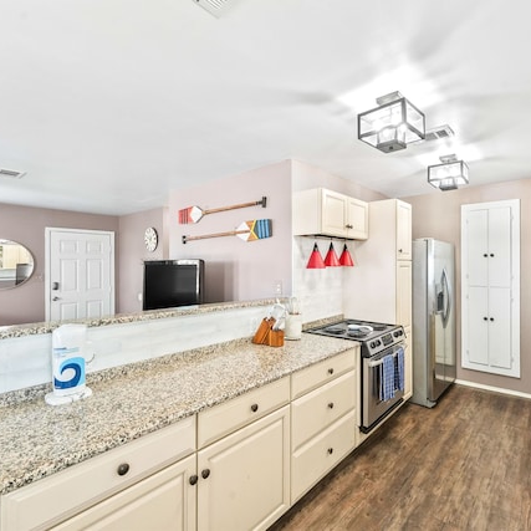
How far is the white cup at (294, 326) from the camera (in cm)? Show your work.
Endpoints: (293, 313), (293, 340)
Real size: about 21.1 cm
Size in pixels = 340 - 313 = 27 px
Focal length: about 340 px
Depth = focal length * real size / size in pixels = 340 * 21.1 / 27 = 265.7 cm
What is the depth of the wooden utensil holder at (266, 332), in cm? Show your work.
Endpoints: (252, 337), (284, 337)
Real size: about 23.5 cm
Size in pixels = 284 - 252 = 32 px
Depth = focal length * real size / size in pixels = 340 * 23.5 / 32 = 249.7 cm
